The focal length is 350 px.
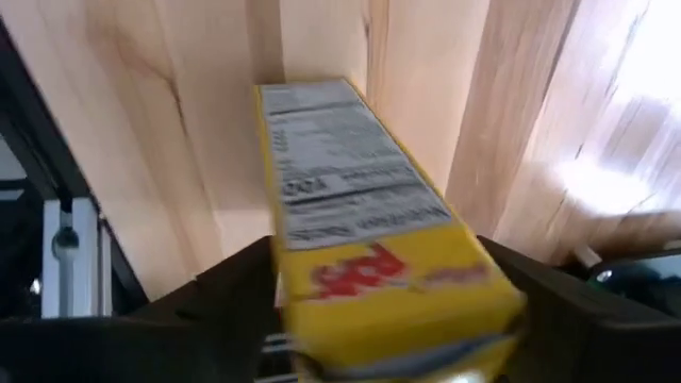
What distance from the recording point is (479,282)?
6.1 cm

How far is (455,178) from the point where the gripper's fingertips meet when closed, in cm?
10.4

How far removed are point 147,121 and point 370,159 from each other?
107 millimetres

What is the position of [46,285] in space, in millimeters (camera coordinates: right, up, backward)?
(-137, -43, -155)

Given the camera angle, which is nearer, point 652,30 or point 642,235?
point 652,30

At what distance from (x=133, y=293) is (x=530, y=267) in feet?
0.695

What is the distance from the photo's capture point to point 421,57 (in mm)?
151

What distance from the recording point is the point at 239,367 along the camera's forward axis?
74 millimetres

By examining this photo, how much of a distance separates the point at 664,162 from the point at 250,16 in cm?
26.5

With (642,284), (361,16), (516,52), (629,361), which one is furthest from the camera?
(642,284)

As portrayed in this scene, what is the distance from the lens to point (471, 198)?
208mm

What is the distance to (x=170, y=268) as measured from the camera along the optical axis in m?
0.195

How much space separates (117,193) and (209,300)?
130 millimetres

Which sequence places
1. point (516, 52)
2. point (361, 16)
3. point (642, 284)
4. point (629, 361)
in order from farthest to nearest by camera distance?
1. point (642, 284)
2. point (516, 52)
3. point (361, 16)
4. point (629, 361)

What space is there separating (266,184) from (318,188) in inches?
3.90

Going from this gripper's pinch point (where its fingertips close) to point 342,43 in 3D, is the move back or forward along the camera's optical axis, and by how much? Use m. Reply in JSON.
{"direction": "forward", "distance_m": 0.032}

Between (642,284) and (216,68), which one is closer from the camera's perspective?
(216,68)

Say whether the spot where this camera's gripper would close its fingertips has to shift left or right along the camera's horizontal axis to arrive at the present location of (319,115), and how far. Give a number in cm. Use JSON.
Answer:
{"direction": "left", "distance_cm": 2.0}

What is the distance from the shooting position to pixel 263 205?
18.2 centimetres

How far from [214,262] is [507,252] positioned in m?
0.162

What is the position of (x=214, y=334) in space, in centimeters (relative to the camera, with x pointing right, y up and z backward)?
(-2.4, -2.6, -6.2)

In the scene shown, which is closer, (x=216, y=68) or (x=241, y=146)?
(x=216, y=68)

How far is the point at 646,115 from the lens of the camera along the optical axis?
0.196 meters

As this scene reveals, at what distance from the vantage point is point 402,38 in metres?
0.145

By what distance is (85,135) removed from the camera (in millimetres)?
144

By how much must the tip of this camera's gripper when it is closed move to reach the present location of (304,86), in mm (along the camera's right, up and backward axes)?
(-28, 60, -30)

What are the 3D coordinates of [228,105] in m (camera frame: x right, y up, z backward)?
(-0.051, 0.036, -0.148)
